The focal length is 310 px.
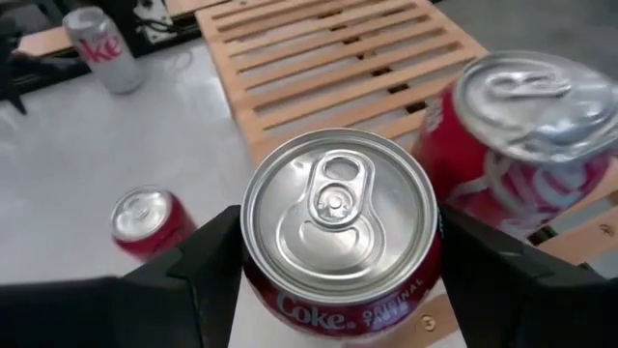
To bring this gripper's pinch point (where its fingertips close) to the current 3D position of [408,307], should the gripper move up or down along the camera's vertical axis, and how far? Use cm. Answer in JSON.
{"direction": "down", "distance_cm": 1.7}

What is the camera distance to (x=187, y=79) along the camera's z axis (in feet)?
1.89

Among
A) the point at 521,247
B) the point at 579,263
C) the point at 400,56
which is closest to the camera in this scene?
the point at 521,247

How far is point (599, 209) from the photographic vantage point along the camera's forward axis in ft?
0.75

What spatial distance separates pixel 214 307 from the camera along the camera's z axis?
0.08 metres

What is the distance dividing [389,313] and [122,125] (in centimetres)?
56.1

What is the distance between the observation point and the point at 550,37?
74.83 inches

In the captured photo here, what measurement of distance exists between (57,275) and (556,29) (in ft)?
8.58

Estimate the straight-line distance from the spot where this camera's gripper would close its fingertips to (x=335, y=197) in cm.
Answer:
2.4

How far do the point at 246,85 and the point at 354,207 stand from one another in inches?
9.86

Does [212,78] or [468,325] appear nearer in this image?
[468,325]

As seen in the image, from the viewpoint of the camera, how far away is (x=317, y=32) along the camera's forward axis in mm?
344

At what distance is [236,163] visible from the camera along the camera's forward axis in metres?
0.47

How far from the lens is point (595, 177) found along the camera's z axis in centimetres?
11.1

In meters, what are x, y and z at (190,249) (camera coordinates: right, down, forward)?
(-0.027, 0.018, 0.074)

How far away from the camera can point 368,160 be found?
0.10 metres

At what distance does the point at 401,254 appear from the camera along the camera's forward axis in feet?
0.27

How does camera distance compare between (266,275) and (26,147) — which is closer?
(266,275)

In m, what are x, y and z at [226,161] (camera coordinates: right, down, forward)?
(-0.121, -0.019, 0.470)

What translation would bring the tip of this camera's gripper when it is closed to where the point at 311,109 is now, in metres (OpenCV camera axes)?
(-0.008, -0.077, 0.175)

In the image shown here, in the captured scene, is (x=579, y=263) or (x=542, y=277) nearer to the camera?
(x=542, y=277)

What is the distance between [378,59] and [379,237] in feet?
0.88

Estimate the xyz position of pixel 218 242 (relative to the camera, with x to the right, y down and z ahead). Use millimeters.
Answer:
(-23, 17, 80)

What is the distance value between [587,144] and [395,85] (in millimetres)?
208

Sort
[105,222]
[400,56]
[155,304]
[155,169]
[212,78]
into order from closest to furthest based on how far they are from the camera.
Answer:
[155,304]
[400,56]
[105,222]
[155,169]
[212,78]

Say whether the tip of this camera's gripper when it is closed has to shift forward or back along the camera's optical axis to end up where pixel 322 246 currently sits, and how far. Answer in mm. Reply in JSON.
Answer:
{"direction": "back", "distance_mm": 25}

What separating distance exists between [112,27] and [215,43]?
24.5cm
